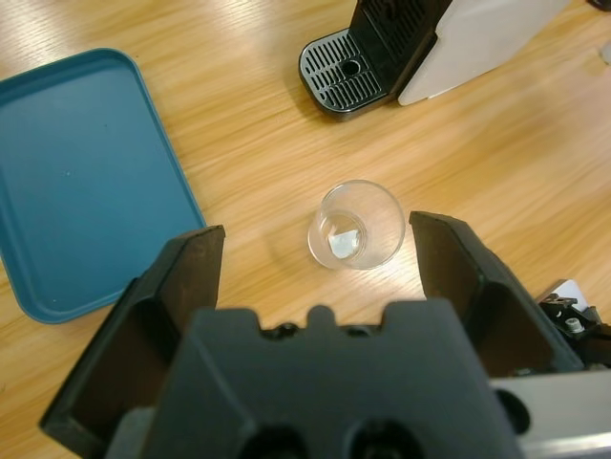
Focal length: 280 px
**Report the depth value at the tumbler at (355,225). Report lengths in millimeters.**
306

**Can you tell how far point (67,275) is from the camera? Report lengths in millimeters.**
258

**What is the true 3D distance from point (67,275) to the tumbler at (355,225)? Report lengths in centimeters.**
28.0

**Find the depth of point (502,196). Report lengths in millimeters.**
339

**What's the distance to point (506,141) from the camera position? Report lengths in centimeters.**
34.9

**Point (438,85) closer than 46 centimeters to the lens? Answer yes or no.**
Yes

